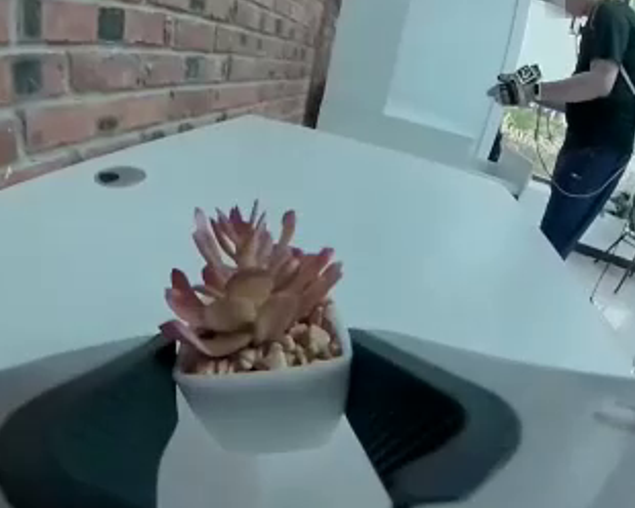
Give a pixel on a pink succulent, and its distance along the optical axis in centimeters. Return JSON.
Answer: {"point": [257, 357], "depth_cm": 8.4}
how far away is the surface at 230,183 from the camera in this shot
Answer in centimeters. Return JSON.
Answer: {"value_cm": 34.3}
